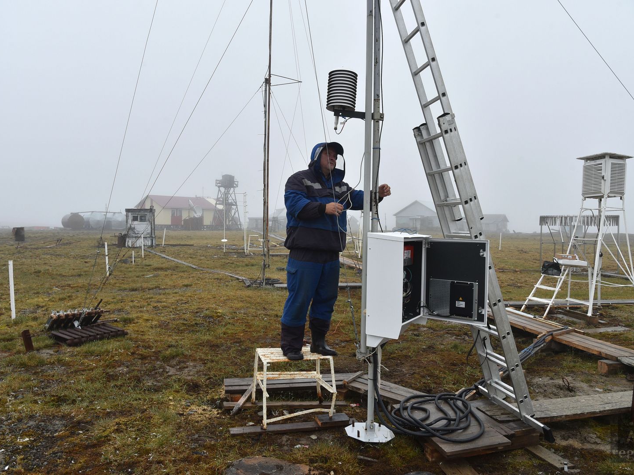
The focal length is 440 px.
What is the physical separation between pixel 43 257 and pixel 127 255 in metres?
3.62

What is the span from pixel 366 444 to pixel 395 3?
408 cm

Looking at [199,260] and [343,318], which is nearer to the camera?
[343,318]

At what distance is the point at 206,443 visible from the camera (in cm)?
396

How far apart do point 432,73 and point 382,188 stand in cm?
114

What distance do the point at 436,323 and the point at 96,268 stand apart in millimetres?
13488

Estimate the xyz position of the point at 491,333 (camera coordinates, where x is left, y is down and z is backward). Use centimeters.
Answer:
(-169, 93, -421)

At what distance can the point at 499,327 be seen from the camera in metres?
3.94

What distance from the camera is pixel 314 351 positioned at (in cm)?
474

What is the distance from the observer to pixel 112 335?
7.39 m

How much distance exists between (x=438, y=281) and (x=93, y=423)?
3.63 metres

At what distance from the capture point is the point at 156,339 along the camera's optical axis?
7.42 m

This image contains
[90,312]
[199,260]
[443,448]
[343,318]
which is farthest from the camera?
[199,260]

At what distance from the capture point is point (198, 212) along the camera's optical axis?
70.9 metres

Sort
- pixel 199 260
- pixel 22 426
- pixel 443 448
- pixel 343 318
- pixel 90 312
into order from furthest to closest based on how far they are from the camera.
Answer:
pixel 199 260, pixel 343 318, pixel 90 312, pixel 22 426, pixel 443 448

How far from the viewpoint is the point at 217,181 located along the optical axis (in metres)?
71.0

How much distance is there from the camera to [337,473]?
3.52m

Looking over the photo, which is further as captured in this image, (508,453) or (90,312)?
(90,312)

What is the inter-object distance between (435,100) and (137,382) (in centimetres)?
477

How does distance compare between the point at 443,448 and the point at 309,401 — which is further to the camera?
the point at 309,401

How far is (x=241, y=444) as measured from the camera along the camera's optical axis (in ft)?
13.0

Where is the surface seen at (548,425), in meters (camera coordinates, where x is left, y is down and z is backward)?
(-2.34, 1.90, -4.37)

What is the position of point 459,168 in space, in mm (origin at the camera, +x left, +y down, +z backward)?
(-1290, -628, -3931)
